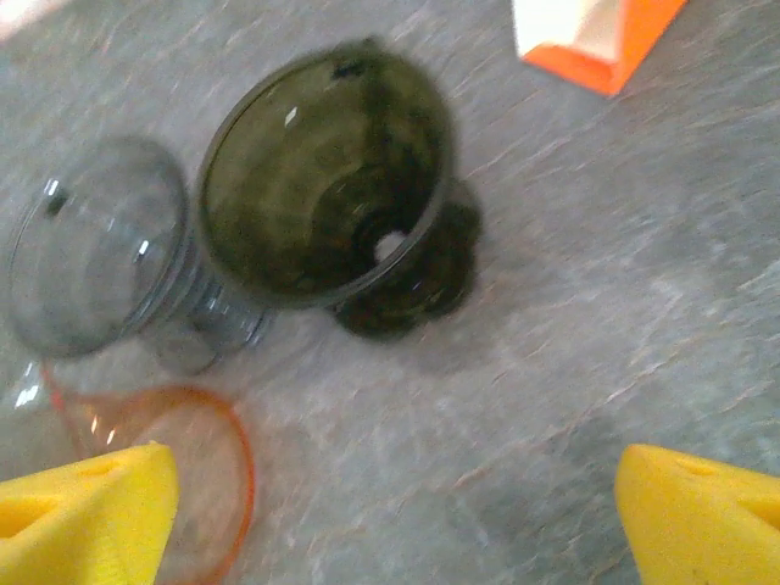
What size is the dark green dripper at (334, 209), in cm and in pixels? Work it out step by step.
Actual size ≈ 12.3 cm
Endpoints: (289, 65), (375, 337)
Apparent size = √((375 - 289)² + (337 - 65)²) = 285 px
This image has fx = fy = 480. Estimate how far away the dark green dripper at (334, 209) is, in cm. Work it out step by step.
Distance = focal length × actual size / apparent size = 480 × 12.3 / 285 = 20.7 cm
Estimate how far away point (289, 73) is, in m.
0.19
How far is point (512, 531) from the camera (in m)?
0.19
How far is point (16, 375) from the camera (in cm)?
31.6
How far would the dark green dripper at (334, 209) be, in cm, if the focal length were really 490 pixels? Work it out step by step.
Distance = focal length × actual size / apparent size = 490 × 12.3 / 285 = 21.1 cm
